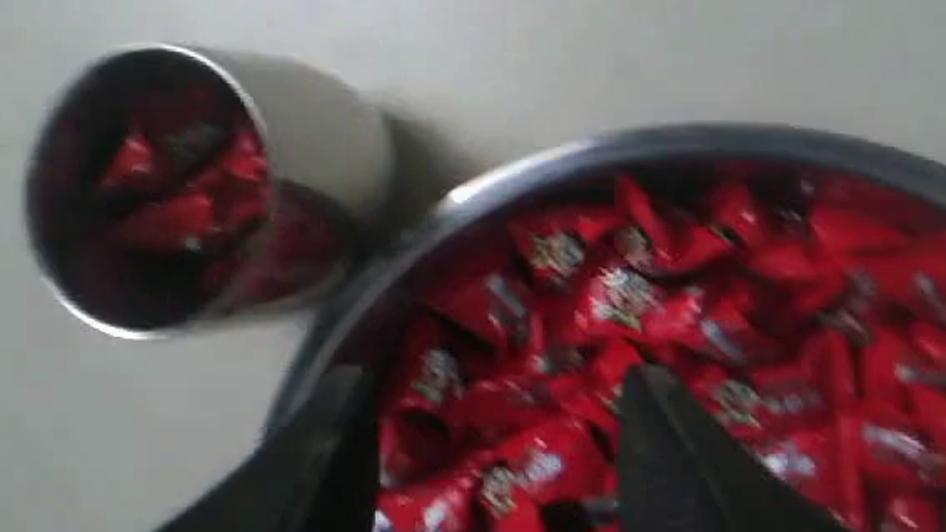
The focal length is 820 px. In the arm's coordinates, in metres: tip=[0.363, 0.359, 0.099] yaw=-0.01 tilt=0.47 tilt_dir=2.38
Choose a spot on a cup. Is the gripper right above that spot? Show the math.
Cup: at (309, 140)
Going straight down, the gripper lands at: (622, 321)
Error right in the picture ≈ -0.062 m
Error up in the picture ≈ 0.042 m
Picture right, in the arm's axes = (cos(yaw), sin(yaw)) = (cos(-0.01), sin(-0.01)) = (1.000, -0.010)
Picture up, in the arm's axes = (-sin(yaw), cos(yaw)) = (0.010, 1.000)
Move = error right × picture right + error up × picture up = -0.062 × (1.000, -0.010) + 0.042 × (0.010, 1.000) = (-0.062, 0.043) m
Target = tip + move = (0.363, 0.359) + (-0.062, 0.043) = (0.301, 0.402) m
Length of the move = √((-0.062)² + 0.043²) = 0.075 m
Lined up (within 0.02 m)? 0.075 ≥ 0.02, so no
